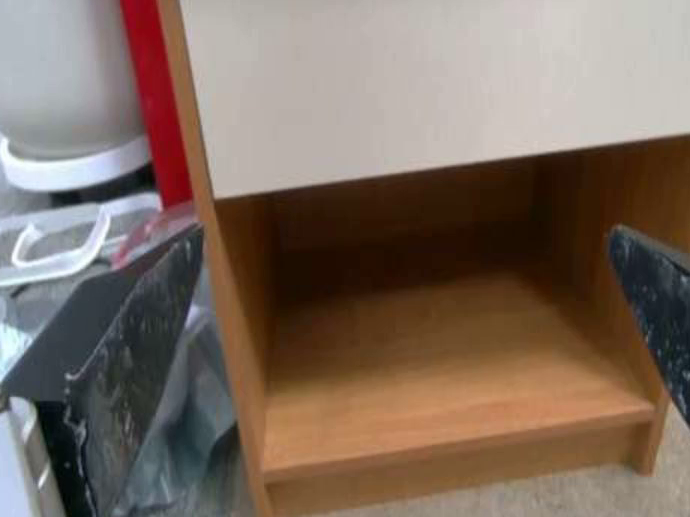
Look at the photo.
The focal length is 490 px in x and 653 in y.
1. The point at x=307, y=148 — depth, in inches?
I'd estimate 13.0 inches.
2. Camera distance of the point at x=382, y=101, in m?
It's about 0.321 meters away.
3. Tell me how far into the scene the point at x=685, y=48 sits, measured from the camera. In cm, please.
About 31.9 centimeters from the camera.
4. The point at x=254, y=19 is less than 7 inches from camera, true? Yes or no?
no
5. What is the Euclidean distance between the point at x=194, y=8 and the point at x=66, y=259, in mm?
Straight line: 695 millimeters.
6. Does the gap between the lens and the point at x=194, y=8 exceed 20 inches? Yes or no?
no
